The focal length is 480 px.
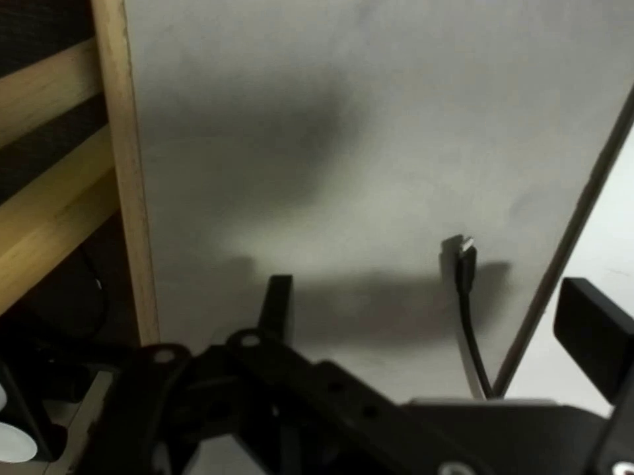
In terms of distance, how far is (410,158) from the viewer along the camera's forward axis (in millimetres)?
162

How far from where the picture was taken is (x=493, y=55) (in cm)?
14.0

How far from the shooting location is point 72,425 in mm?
1171

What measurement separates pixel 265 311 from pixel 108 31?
0.097 m

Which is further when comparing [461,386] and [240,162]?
[461,386]

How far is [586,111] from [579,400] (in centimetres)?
14.5

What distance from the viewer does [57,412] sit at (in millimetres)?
1180

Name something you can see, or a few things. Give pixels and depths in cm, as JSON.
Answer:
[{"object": "small dark plug", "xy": [465, 270], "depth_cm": 18.2}]

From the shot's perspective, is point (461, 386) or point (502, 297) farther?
point (461, 386)

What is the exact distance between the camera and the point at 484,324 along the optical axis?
0.202 metres

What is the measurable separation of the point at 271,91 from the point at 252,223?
0.172 feet

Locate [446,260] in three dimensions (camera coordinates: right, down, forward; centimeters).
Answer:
(5.0, 0.9, 18.5)

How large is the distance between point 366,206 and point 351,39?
0.058 m

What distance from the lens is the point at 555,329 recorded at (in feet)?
0.520

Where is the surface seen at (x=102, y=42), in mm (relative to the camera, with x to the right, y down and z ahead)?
(-65, -60, 152)

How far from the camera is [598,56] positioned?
0.448ft

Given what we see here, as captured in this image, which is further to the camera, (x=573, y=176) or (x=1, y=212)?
(x=1, y=212)

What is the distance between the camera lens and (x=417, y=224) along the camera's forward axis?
177mm
